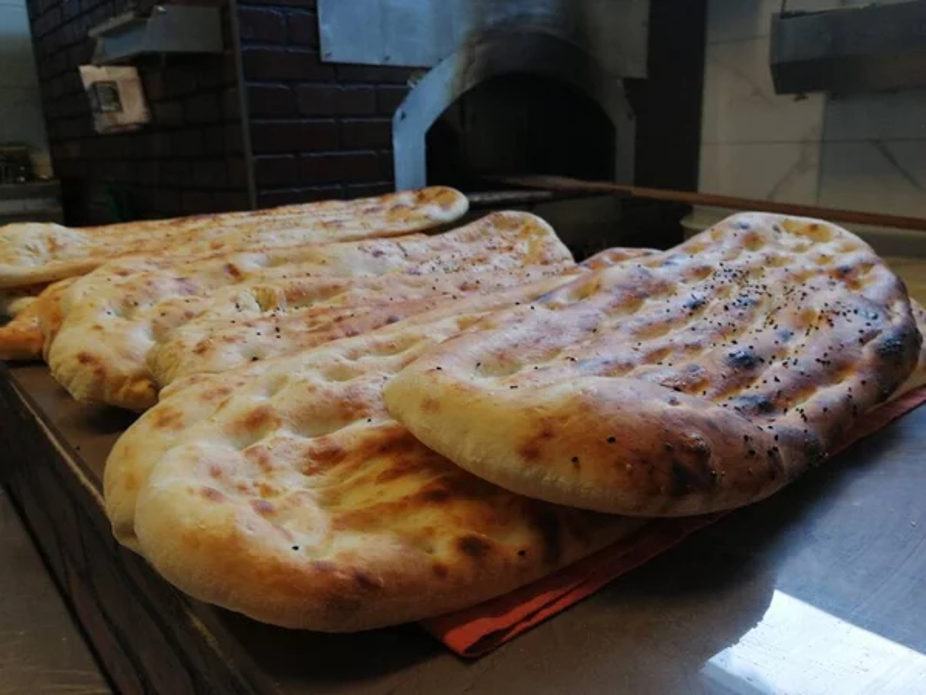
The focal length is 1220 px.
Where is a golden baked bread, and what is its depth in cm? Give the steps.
Position in the image: (327, 491)
Edge pixels: (105, 468), (638, 524)
Apparent span = sqrt((638 - 105)^2 + (524 - 468)^2) = 536 px
Physical span: about 35.5 cm
Distance from the camera = focal length * physical span / apparent span = 1220 * 35.5 / 536 = 80.8 cm
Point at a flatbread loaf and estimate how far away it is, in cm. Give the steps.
Position in the image: (226, 383)
Edge pixels: (110, 462), (647, 254)
Apparent span = sqrt((647 - 110)^2 + (462 - 254)^2) = 576 px
Physical span: about 41.1 cm
Distance from the camera = focal length * physical span / apparent span = 1220 * 41.1 / 576 = 87.1 cm
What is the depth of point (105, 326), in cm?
101.1
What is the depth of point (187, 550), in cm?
77.8
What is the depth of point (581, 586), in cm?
80.8
